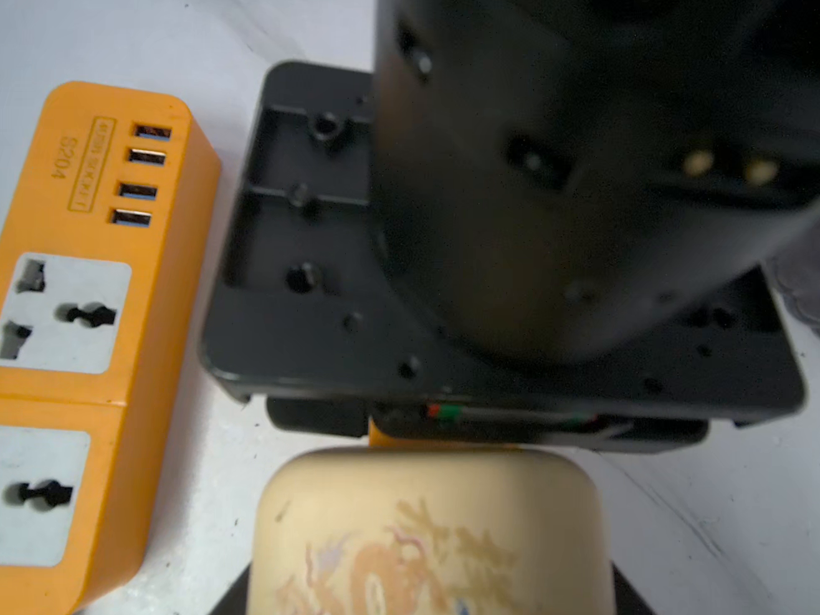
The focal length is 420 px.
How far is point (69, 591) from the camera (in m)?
0.113
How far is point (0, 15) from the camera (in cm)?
18.1
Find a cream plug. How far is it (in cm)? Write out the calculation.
Pixel: (430, 584)
Endpoints: (250, 572), (611, 572)
Size in the image = 611 - 250 = 361 px
Real size ≈ 5.5 cm
Distance = focal length × real size / size in the image = 420 × 5.5 / 361 = 6.4 cm
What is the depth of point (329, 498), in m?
0.063
